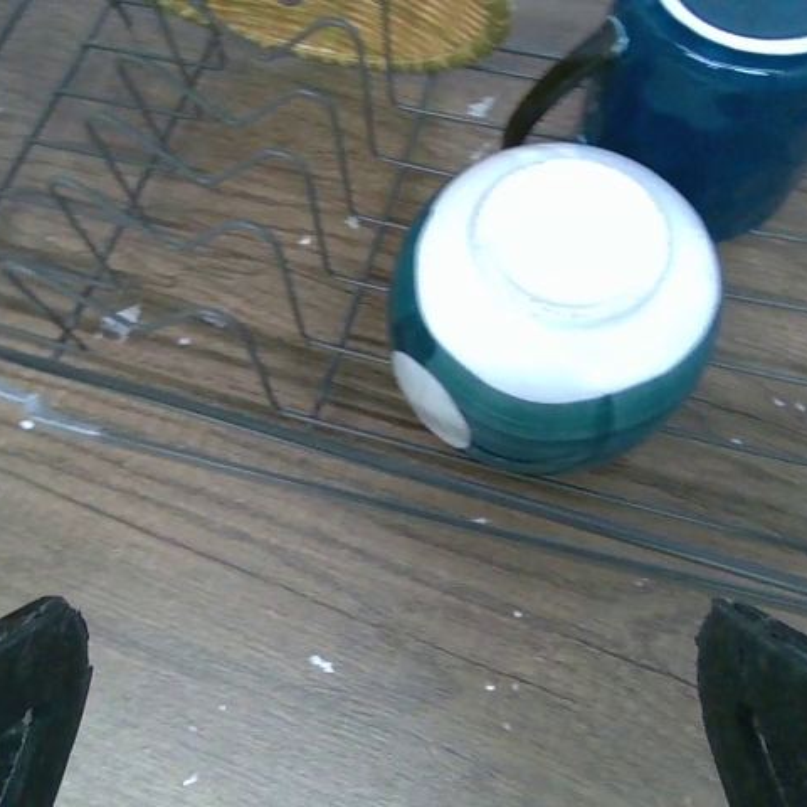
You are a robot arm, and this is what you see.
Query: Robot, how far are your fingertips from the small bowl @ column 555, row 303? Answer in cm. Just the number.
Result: 12.0
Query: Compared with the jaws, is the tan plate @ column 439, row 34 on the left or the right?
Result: right
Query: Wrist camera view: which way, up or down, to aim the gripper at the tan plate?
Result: up
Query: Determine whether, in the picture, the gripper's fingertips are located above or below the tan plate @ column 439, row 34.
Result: below
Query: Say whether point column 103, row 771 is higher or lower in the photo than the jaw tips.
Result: lower
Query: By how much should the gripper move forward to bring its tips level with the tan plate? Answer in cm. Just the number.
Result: 22.9
